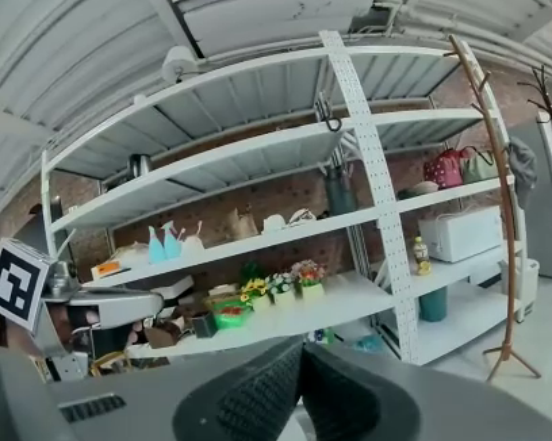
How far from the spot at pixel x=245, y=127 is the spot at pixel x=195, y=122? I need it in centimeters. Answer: It's about 36.4 cm.
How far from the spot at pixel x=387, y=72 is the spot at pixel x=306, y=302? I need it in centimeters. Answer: It's about 151.3 cm.
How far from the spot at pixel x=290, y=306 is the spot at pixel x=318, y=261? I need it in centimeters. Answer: It's about 51.5 cm.
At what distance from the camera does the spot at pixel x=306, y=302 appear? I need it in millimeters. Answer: The spot at pixel x=306, y=302 sits about 1069 mm away.
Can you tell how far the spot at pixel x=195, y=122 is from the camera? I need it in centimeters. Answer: Estimated at 130.5 cm.
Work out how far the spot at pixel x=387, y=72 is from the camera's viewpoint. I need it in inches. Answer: 41.5 in from the camera.
